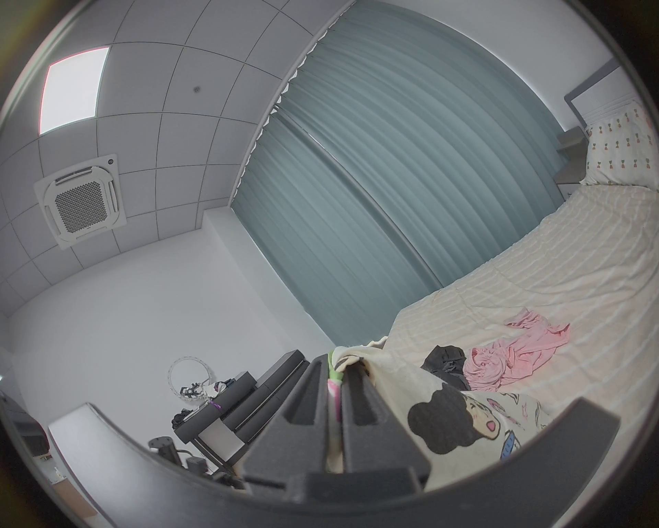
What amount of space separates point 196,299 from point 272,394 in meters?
1.50

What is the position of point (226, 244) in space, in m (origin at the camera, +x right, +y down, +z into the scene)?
(-1.418, -0.275, 2.231)

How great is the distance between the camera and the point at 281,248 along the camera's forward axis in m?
2.27

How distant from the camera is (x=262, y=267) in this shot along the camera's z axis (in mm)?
2410

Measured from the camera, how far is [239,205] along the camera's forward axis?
248.3cm

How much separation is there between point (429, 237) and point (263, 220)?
199.7 cm

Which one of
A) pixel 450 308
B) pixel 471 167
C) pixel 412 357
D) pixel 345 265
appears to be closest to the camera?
pixel 412 357

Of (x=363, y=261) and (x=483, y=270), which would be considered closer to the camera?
(x=483, y=270)

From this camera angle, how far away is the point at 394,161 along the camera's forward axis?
1.25 metres

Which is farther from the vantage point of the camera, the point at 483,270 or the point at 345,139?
the point at 345,139

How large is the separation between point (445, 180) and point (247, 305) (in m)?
2.68

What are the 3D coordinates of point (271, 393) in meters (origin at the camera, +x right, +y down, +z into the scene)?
(-0.621, 1.386, 1.605)

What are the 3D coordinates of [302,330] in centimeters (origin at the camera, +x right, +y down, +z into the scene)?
(-34.6, 88.2, 226.6)

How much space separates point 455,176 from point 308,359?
243.7 centimetres

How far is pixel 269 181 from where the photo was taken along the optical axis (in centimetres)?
200.4

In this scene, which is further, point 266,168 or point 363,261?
point 266,168

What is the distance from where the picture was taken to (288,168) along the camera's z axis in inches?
70.56

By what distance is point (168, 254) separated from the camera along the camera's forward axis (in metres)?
1.98

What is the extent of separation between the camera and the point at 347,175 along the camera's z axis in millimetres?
1492

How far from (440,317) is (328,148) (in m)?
1.62

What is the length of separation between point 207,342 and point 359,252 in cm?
206.4

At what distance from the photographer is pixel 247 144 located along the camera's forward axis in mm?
1871

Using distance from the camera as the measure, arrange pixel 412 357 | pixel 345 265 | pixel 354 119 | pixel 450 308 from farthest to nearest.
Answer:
pixel 345 265 > pixel 354 119 > pixel 450 308 > pixel 412 357
